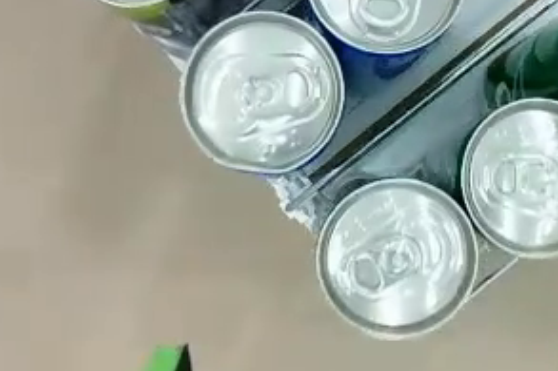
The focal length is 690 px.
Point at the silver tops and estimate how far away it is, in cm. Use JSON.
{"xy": [395, 253], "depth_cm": 21.6}
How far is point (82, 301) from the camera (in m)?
0.35
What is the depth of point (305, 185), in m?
0.35
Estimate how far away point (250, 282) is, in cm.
35.7
